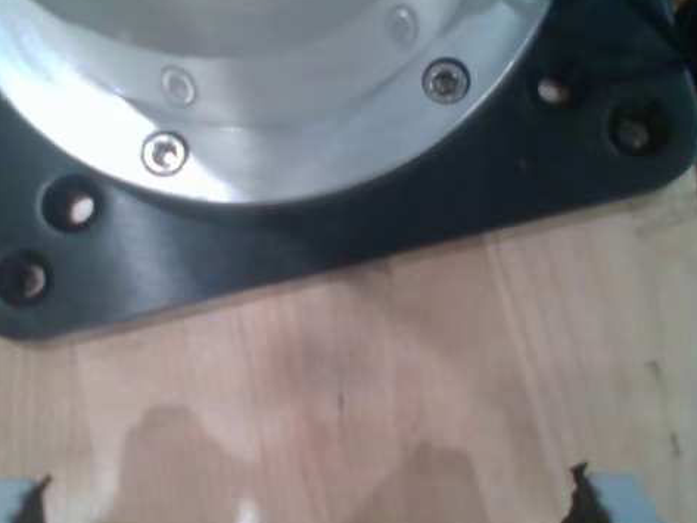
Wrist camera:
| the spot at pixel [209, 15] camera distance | 12.7 cm |
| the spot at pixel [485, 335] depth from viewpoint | 17.3 cm |
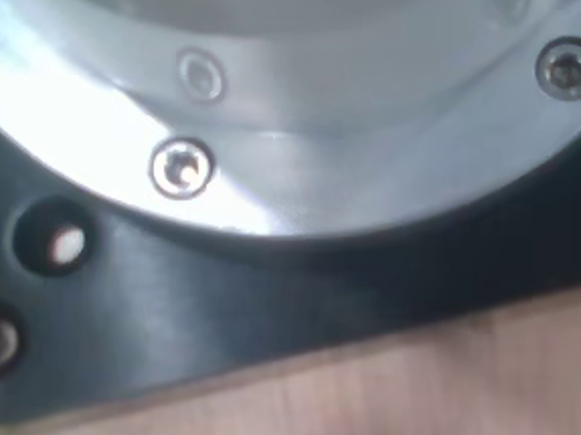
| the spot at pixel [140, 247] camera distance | 18.0 cm |
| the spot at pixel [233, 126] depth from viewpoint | 16.9 cm |
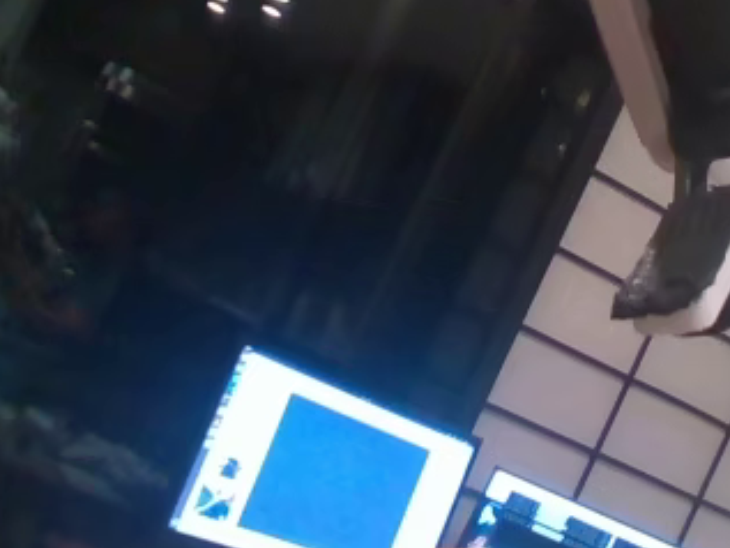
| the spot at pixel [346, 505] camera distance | 230.1 cm |
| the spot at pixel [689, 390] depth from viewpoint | 319.7 cm |
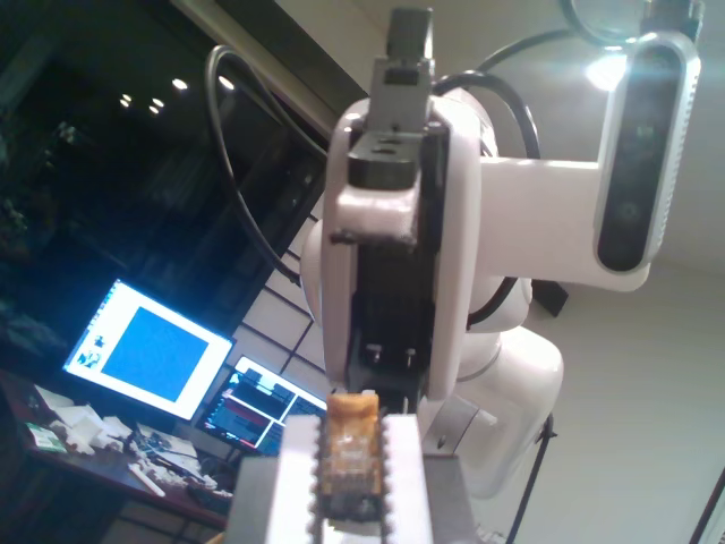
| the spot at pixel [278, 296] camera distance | 310.8 cm |
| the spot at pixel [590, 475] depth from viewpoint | 314.8 cm |
